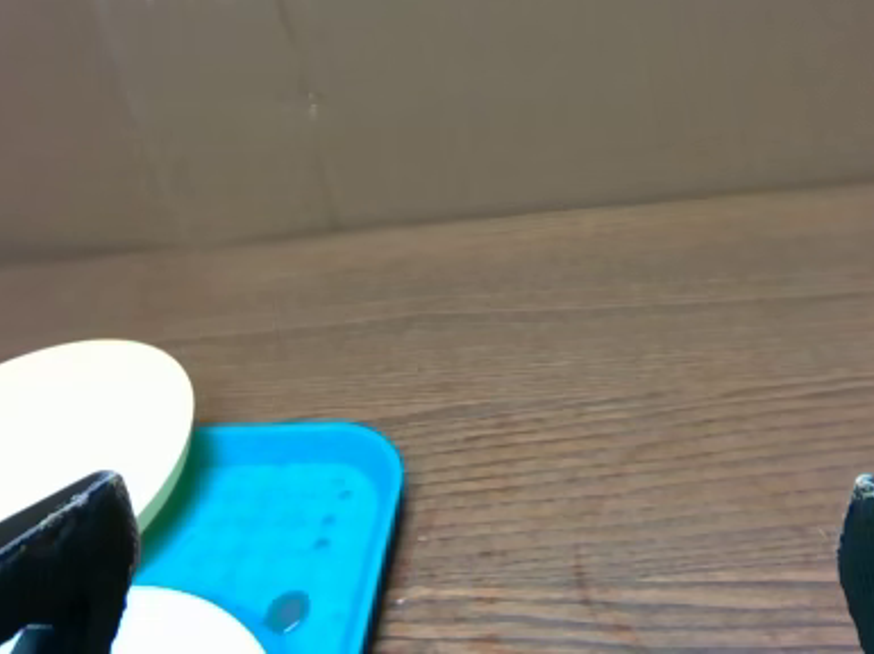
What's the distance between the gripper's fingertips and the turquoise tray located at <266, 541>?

The turquoise tray located at <266, 541> is 279 mm away.

